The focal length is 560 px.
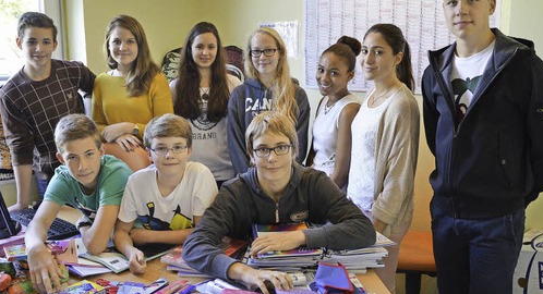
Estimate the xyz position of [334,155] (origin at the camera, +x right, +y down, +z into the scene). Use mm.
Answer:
(258, 34, 2300)

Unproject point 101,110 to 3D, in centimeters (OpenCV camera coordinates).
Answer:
(-78, -17, 255)

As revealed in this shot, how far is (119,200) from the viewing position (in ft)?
6.36

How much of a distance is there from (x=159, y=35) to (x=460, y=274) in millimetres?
2395

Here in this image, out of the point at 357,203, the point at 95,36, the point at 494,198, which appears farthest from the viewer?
the point at 95,36

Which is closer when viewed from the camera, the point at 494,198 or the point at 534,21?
the point at 494,198

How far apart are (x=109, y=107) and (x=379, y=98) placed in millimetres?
1195

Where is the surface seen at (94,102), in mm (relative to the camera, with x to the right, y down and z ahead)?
(-825, -206, 2579)

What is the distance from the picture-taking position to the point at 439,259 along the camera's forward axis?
6.63 feet

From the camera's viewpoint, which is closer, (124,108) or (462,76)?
(462,76)

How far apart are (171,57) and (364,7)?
129cm

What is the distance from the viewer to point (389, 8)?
2.96 m

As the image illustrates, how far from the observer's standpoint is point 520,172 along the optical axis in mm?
1821

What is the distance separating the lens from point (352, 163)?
216 cm

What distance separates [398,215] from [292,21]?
171 centimetres

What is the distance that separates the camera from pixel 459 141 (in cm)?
183

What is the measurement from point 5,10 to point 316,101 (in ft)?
5.91

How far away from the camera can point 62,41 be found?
3184mm

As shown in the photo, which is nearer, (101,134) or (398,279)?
(101,134)

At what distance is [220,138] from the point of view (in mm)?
2485

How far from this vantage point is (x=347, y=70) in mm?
2367

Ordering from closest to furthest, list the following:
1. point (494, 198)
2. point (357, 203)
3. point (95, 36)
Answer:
point (494, 198) → point (357, 203) → point (95, 36)

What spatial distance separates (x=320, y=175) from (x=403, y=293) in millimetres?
1540
